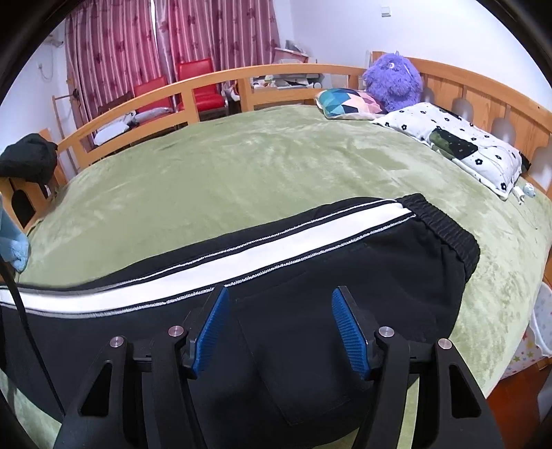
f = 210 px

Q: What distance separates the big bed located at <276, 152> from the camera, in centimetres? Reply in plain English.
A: About 55 cm from the camera.
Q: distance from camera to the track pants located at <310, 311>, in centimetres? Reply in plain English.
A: 20 cm.
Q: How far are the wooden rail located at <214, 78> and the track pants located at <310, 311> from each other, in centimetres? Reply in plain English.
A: Roughly 102 cm in a straight line.
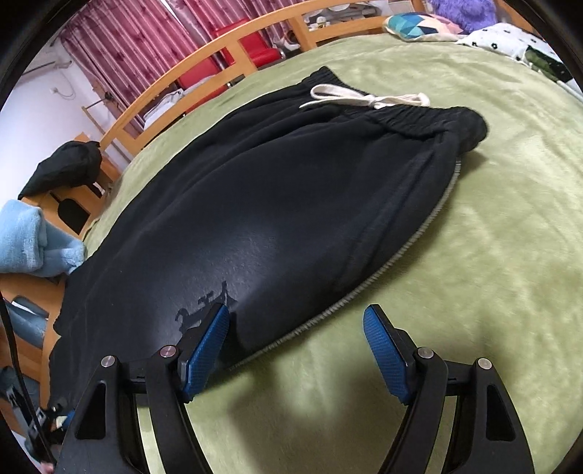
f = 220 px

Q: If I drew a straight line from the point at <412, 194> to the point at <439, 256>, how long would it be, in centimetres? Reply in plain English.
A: Somewhere around 4 cm.
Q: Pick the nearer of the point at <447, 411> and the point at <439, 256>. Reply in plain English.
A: It looks like the point at <447, 411> is nearer.
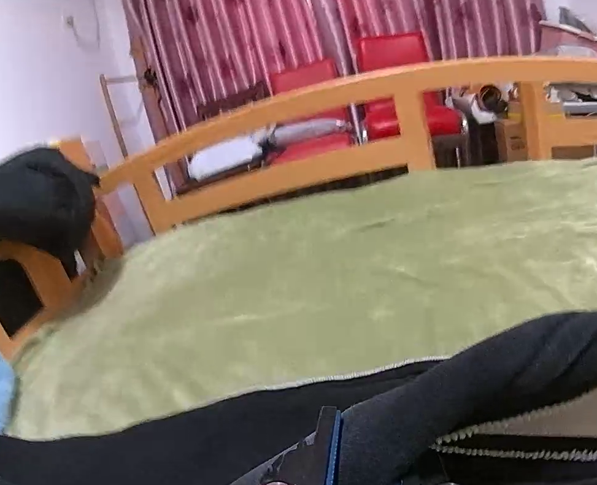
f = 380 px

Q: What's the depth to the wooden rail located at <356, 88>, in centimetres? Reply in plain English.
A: It's about 74 cm away.
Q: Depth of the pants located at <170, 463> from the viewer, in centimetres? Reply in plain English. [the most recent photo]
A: About 28 cm from the camera.
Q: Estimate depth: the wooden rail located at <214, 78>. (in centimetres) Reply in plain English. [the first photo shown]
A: Around 75 cm.
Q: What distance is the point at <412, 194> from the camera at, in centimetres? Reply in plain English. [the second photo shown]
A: The point at <412, 194> sits about 11 cm away.
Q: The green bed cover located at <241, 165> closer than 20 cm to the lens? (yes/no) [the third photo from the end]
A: no
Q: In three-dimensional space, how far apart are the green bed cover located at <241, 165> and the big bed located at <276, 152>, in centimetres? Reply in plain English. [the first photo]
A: 11 cm
